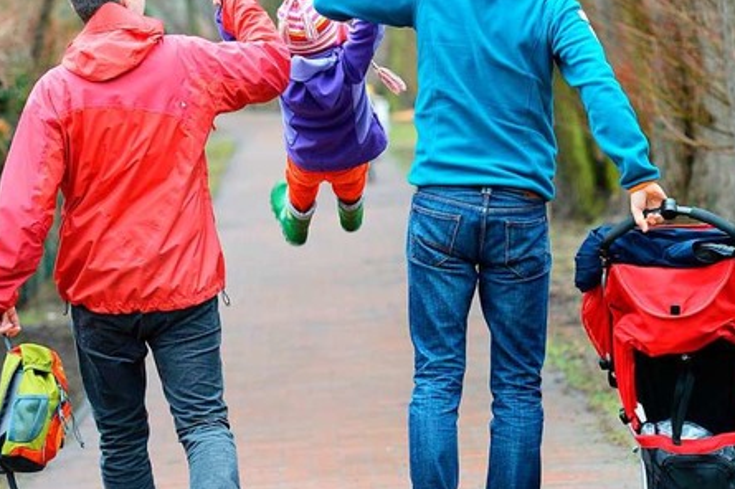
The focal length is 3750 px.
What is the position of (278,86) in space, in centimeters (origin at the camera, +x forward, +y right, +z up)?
(1200, -29, 50)

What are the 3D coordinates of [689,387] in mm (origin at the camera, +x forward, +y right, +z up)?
(10858, 933, -414)

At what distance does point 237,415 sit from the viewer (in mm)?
22371

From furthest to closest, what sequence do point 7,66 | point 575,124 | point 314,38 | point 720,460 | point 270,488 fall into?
point 575,124 > point 7,66 > point 270,488 > point 314,38 > point 720,460

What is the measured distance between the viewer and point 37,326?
102ft

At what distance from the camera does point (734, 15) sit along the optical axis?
2135 cm

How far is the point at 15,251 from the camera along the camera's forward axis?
11193 mm

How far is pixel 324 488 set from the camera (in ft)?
56.3

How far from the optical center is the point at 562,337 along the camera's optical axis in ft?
89.8

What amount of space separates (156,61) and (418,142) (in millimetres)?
843

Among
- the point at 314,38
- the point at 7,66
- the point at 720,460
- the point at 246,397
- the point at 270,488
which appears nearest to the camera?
the point at 720,460

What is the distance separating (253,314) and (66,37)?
25.7 feet

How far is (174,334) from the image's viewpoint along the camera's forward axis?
11586 millimetres

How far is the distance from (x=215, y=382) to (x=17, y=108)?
2305 centimetres

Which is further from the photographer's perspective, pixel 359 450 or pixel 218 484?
pixel 359 450

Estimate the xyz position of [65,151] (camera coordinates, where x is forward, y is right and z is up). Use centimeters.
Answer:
(1142, -92, 28)

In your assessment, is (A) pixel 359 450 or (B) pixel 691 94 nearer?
(A) pixel 359 450

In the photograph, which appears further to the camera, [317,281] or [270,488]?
[317,281]

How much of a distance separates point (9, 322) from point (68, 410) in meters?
0.65

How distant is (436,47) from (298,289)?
24269 mm

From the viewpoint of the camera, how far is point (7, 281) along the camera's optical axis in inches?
442

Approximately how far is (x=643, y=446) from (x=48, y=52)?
26.4 m

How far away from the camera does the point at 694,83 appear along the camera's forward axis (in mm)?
24866
